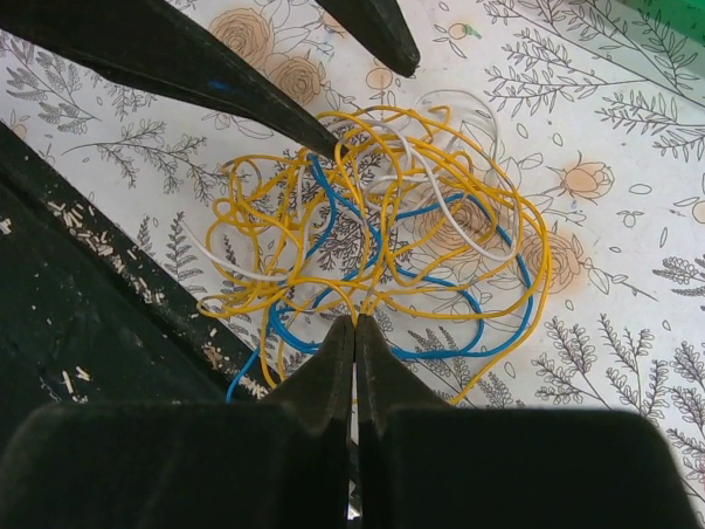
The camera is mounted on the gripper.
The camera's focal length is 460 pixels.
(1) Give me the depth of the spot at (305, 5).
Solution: It's 232 mm away.
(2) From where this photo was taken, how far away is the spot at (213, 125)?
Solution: Maybe 236 mm.
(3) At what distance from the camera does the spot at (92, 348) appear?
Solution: Its depth is about 244 mm.
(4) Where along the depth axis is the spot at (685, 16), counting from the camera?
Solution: Somewhere near 192 mm.
